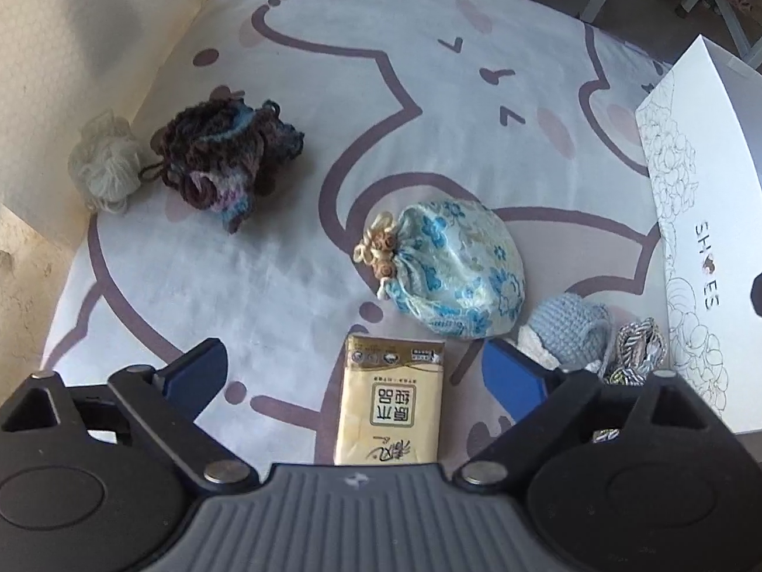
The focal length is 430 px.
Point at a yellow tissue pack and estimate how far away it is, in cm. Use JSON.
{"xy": [391, 401], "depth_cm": 21.0}
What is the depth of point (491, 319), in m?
0.225
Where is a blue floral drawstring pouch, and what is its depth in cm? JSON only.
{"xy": [453, 269], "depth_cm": 23.9}
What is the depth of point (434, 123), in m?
0.312
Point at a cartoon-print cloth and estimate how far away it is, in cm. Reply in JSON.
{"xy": [297, 97], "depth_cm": 31.8}
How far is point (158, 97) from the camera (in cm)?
31.5
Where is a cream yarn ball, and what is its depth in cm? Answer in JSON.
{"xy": [104, 164], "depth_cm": 25.8}
